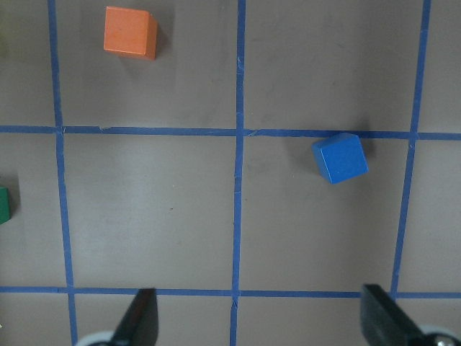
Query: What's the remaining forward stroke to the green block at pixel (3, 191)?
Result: Approx. 30.4 centimetres.
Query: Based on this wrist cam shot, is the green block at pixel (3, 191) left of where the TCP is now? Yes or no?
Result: Yes.
